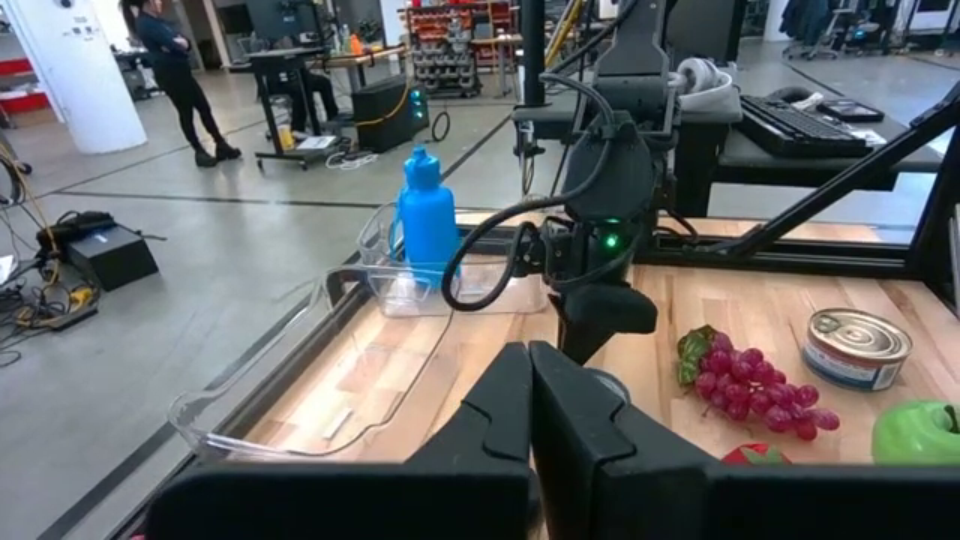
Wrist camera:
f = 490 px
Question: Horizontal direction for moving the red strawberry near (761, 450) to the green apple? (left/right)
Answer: right

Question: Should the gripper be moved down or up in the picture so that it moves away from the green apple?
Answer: up

